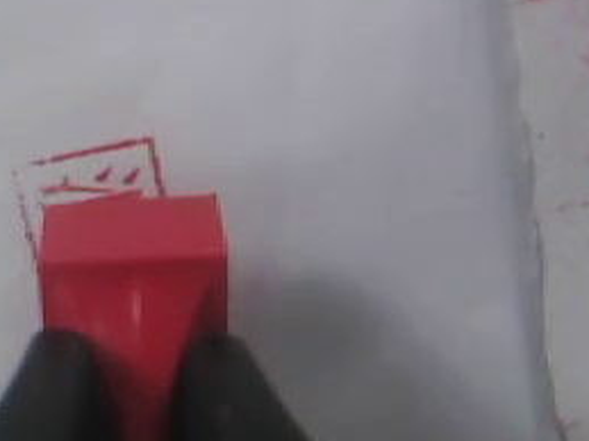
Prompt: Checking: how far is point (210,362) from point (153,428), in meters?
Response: 0.008

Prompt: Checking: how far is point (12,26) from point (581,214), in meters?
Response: 0.083

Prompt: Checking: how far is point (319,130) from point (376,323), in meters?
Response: 0.031

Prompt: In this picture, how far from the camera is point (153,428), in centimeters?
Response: 10.7

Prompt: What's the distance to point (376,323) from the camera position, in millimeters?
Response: 164

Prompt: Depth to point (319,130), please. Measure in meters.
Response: 0.152

